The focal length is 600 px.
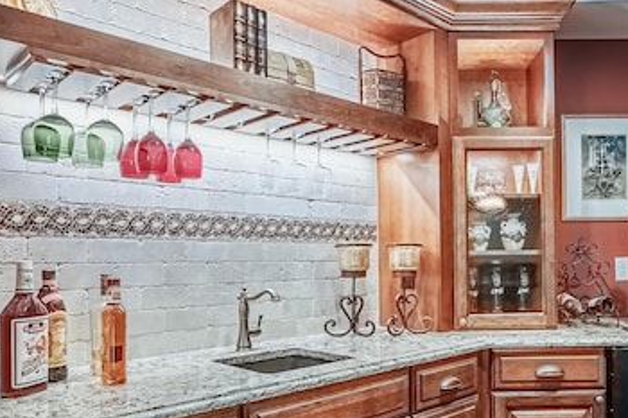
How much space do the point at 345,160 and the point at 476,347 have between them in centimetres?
102

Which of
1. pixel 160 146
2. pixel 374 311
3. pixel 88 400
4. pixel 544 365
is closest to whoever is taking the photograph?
pixel 88 400

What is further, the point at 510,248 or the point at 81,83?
the point at 510,248

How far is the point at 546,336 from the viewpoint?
2.44 meters

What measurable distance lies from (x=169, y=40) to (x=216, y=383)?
47.5 inches

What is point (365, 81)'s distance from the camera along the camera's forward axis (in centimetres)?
267

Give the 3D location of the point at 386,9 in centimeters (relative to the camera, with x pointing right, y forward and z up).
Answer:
(31, 252, 83)

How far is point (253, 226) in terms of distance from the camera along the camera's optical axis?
2389 millimetres

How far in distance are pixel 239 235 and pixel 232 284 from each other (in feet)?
0.61

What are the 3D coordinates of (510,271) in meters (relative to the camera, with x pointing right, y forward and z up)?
(0.93, 2.74, -0.30)

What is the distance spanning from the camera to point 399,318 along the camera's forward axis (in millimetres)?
2672

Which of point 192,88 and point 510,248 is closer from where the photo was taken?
point 192,88

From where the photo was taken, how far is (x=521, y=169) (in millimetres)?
2738

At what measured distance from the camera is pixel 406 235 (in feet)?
9.06

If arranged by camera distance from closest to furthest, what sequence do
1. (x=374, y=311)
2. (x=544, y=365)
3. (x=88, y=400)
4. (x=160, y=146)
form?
(x=88, y=400) < (x=160, y=146) < (x=544, y=365) < (x=374, y=311)

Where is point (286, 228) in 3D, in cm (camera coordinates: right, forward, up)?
(-11, 250, -8)

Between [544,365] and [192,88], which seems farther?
[544,365]

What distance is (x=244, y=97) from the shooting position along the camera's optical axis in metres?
1.98

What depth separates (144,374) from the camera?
184 centimetres

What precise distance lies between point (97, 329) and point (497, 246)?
175 cm

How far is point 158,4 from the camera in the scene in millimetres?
2183

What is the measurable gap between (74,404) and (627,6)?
2.75 meters

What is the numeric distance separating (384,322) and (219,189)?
3.35 ft
